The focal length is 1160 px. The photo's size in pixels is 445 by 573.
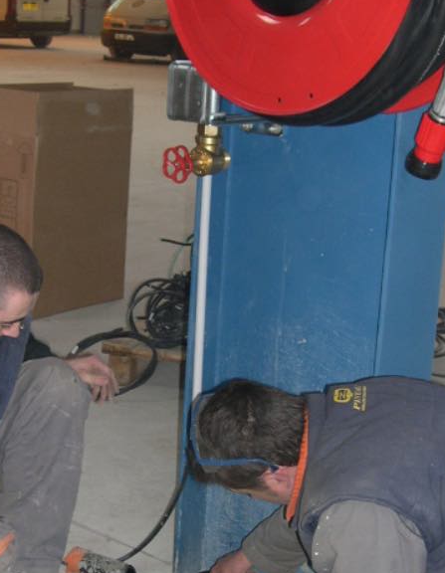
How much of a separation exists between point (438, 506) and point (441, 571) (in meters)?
0.18

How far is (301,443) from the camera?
2.19 meters

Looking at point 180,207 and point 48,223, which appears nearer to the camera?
point 48,223

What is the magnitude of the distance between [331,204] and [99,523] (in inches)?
53.8

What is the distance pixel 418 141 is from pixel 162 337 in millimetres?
2645

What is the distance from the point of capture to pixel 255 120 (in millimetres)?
2691

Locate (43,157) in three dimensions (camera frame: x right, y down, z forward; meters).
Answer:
(-0.78, -0.56, 5.07)

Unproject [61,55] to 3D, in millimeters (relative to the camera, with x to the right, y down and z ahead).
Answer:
(-2871, -4119, 20670)

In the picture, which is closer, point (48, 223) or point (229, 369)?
point (229, 369)

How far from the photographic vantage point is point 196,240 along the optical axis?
9.59 feet

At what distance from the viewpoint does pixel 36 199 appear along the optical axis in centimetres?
508

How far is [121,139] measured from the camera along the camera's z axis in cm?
547

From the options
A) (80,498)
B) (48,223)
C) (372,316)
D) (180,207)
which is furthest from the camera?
(180,207)

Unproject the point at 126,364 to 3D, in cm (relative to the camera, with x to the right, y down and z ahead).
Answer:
(-39, 32, 477)

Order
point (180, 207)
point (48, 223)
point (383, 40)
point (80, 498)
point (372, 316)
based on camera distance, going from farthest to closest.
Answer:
point (180, 207)
point (48, 223)
point (80, 498)
point (372, 316)
point (383, 40)

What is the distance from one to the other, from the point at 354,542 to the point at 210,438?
34cm

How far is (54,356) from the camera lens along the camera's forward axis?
318 centimetres

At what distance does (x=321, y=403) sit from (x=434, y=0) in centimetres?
80

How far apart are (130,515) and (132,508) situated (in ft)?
0.17

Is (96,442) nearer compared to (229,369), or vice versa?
(229,369)

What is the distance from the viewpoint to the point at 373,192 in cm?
262

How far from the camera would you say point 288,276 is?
2.79 m

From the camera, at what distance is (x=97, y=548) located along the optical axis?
335 centimetres
